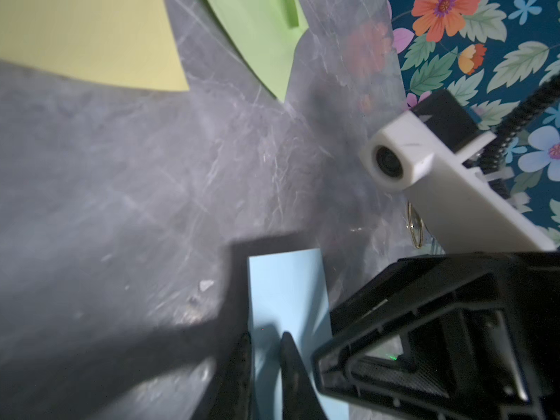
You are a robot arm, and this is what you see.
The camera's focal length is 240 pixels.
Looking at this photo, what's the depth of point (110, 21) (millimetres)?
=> Around 66 millimetres.
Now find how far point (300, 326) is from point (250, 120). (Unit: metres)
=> approx 0.090 metres
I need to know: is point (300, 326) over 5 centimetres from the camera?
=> Yep.
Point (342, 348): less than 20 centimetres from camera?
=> Yep.
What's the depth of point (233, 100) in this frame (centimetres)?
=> 10.2 centimetres or so.
